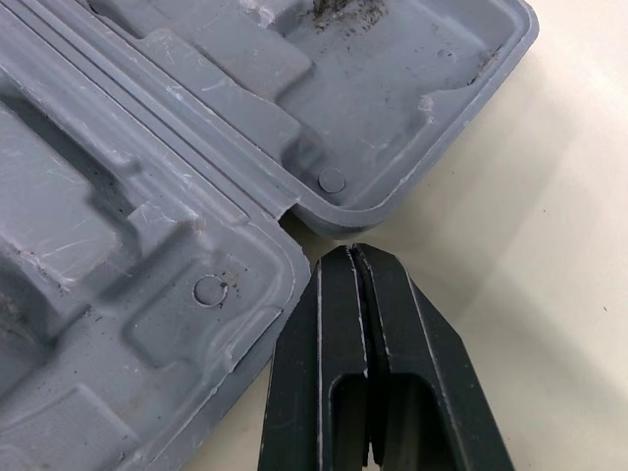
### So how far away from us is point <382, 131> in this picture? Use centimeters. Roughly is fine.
Close to 12 centimeters.

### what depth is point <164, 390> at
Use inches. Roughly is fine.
Its depth is about 3 inches.

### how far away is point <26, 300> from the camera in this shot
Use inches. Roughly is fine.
Maybe 3 inches.

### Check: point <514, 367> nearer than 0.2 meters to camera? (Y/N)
Y

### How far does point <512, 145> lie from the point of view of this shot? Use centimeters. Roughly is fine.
Maybe 13 centimeters.

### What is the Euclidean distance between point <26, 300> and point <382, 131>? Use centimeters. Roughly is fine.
approx 10 centimeters

